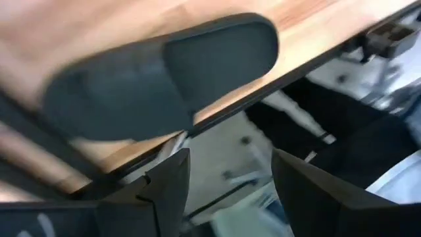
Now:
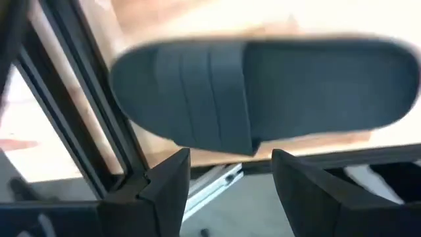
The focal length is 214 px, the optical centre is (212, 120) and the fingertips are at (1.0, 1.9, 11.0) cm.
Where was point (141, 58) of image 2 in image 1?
[69, 82]
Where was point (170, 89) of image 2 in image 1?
[110, 100]
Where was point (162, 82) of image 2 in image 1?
[101, 97]
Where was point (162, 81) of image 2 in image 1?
[103, 95]
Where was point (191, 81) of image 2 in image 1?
[129, 87]
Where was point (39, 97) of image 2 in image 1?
out of view
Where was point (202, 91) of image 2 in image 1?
[140, 91]
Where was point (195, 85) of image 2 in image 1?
[133, 89]
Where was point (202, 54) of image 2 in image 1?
[130, 62]
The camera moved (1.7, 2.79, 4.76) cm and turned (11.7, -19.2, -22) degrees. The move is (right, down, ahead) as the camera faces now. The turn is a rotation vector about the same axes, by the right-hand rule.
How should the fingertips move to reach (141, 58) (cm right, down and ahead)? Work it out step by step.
In image 1: (69, 82)
Lens distortion: small
With the camera's turn undone = (69, 82) rotated by (-11.7, 19.2, 22) degrees = (170, 97)
Shift in y = 97 − 58 = 39 px
Pixels from centre = 97 − 120 = -23 px
Depth = (focal length × move down − pixels from centre × move ahead) / shift = (214 × 2.79 − (-23) × 4.76) / 39 = (597.06 − (-109.48)) / 39 = 706.54 / 39 = 18.1 cm
Right of the camera = (x − centre x) × depth / focal length = (141 − 212) × 18.1 / 214 = -6.0 cm
Down from the camera = (y − centre y) × depth / focal length = (58 − 120) × 18.1 / 214 = -5.2 cm
From the fingertips = (right, down, depth) − fingertips = (-6.0, -5.2, 18.1) − (1.0, 1.9, 11.0) = (-7.0, -7.1, 7.1) cm
Is that point where the fingertips would close? no
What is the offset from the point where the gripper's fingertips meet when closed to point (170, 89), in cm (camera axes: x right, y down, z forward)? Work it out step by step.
In image 1: (110, 100)
Lens distortion: small
With the camera's turn undone = (110, 100) rotated by (-11.7, 19.2, 22) degrees = (193, 123)
Shift in y = 123 − 89 = 34 px
Pixels from centre = 123 − 120 = 3 px
Depth = (focal length × move down − pixels from centre × move ahead) / shift = (214 × 2.79 − 3 × 4.76) / 34 = (597.06 − 14.28) / 34 = 582.78 / 34 = 17.1 cm
Right of the camera = (x − centre x) × depth / focal length = (170 − 212) × 17.1 / 214 = -3.4 cm
Down from the camera = (y − centre y) × depth / focal length = (89 − 120) × 17.1 / 214 = -2.5 cm
From the fingertips = (right, down, depth) − fingertips = (-3.4, -2.5, 17.1) − (1.0, 1.9, 11.0) = (-4.4, -4.4, 6.1) cm
Is that point where the fingertips would close? no
